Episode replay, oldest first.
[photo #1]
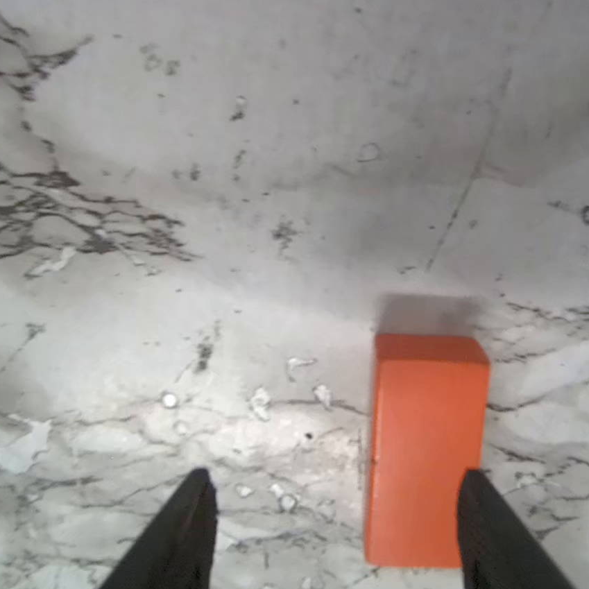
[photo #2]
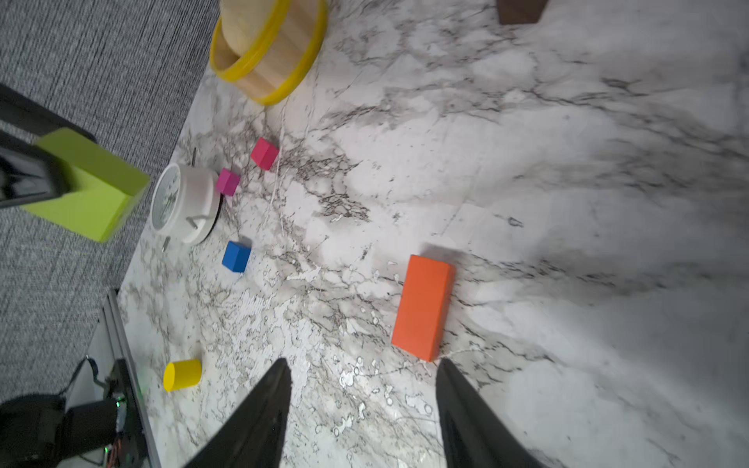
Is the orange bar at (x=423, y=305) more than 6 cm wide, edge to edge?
no
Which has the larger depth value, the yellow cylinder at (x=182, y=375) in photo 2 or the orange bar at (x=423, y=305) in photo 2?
the yellow cylinder
